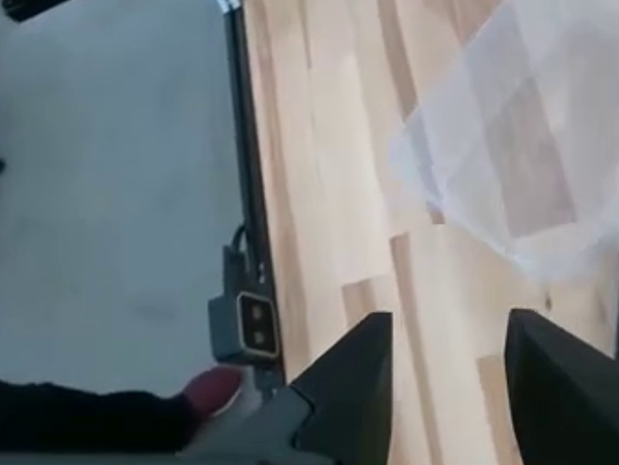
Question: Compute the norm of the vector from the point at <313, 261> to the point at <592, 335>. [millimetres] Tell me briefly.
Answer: The distance of the point at <313, 261> from the point at <592, 335> is about 211 millimetres.

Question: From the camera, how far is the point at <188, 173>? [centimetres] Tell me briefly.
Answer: The point at <188, 173> has a depth from the camera of 155.1 centimetres.

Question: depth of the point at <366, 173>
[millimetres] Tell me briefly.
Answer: The z-distance from the camera to the point at <366, 173> is 470 millimetres.

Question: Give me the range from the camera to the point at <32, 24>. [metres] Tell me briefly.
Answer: The point at <32, 24> appears at a camera distance of 2.069 metres.

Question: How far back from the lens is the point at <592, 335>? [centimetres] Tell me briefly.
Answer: In this image, the depth of the point at <592, 335> is roughly 36.0 centimetres.

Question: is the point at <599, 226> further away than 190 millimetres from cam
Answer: Yes

